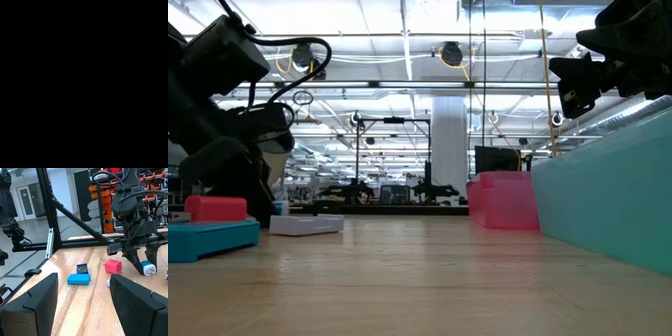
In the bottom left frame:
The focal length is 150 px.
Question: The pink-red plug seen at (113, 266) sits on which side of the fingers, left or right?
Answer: For the pink-red plug seen at (113, 266), it's right.

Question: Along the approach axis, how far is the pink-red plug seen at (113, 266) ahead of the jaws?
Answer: 293 millimeters along the approach axis.

